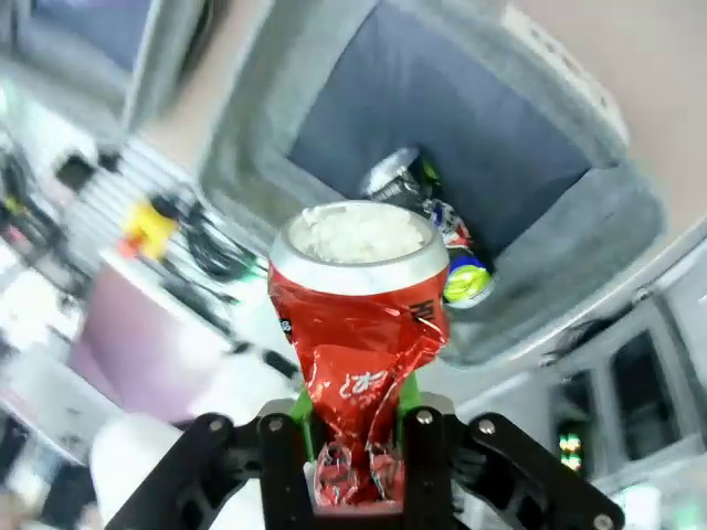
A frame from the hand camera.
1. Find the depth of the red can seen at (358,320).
Approx. 10.9 centimeters.
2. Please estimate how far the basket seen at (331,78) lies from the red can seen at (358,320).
Approx. 23.9 centimeters.
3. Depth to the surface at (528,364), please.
Approx. 145.0 centimeters.
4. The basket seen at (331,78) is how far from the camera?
Approx. 28.3 centimeters.
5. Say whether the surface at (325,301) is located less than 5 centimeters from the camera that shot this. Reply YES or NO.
NO.
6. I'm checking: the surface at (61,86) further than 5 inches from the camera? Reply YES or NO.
YES.
